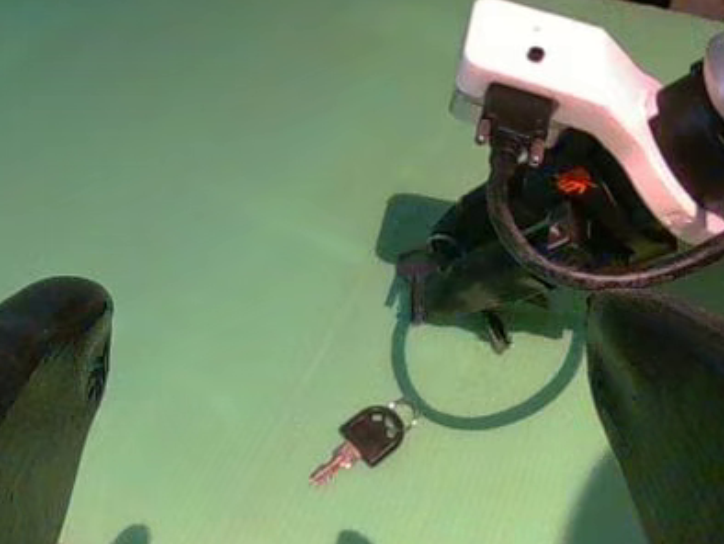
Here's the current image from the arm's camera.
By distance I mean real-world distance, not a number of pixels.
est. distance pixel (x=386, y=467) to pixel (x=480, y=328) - 0.079 m
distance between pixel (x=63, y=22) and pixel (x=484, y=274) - 0.345 m
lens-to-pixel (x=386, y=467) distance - 0.284 m
